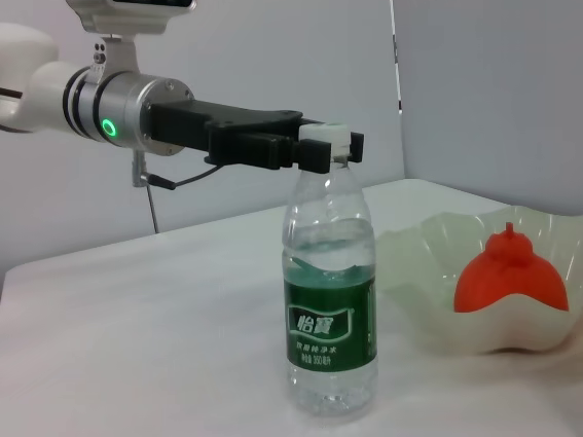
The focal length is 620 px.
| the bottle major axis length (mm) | 181 |
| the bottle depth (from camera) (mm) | 372 |
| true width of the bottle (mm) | 56 |
